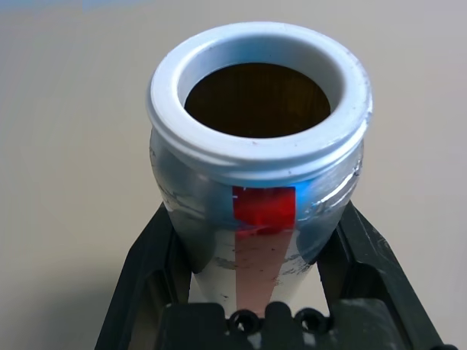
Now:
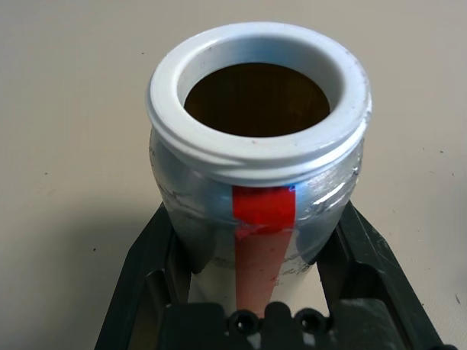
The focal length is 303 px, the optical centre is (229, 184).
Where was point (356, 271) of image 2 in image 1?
on the gripper
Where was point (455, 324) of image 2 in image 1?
out of view
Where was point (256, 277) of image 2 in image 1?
on the gripper
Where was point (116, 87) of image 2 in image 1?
[87, 212]
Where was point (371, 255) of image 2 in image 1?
on the gripper
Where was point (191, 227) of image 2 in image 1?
on the gripper
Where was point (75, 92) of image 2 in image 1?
[43, 225]
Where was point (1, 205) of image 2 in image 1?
out of view
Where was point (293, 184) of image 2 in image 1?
moved
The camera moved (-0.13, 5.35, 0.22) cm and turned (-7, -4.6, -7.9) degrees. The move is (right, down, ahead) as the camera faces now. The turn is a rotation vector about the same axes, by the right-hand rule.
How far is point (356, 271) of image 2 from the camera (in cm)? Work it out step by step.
Same point in image 1: it moves with the camera, so can't triangulate
Depth by eye: about 7.8 cm
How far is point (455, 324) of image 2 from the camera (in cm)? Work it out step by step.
Same point in image 1: out of view, so can't triangulate
Depth by eye: about 13.3 cm
